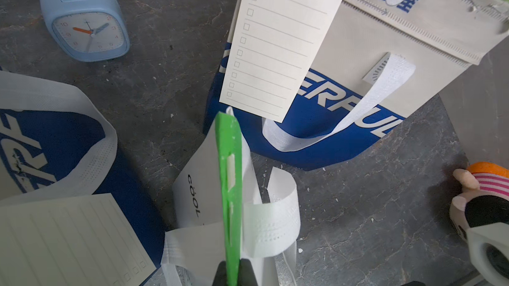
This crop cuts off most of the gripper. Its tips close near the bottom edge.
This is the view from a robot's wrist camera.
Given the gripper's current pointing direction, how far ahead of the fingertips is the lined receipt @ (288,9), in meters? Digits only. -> 0.120
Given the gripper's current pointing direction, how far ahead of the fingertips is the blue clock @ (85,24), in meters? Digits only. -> 0.266
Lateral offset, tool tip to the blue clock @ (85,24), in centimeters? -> left: 20.2
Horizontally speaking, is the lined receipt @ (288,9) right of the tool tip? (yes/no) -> Yes
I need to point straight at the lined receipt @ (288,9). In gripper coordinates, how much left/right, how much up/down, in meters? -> right: 0.039, up: 0.110
